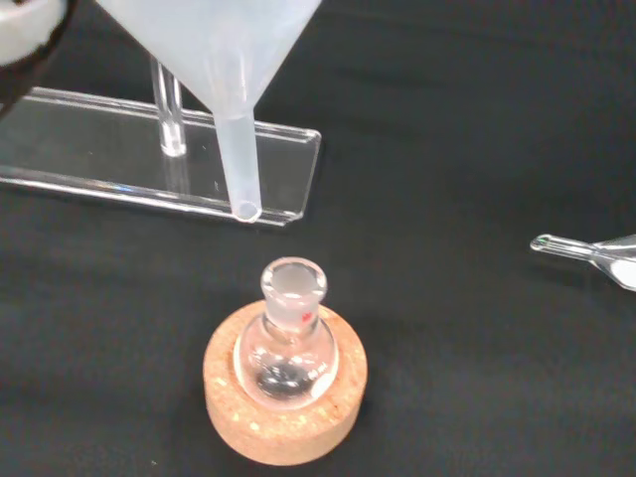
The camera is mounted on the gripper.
Query: What's the z-distance of the spot at 420,401 from the camera? I need it in cm. Just the number.
Result: 31.7
Query: In the actual world, the spot at 212,320 is how far from the spot at 407,162? I need it in cm. Just the number.
Result: 20.0
Query: Which one is less deep in the scene, the spot at 447,214 or the spot at 212,320?
Result: spot at 212,320
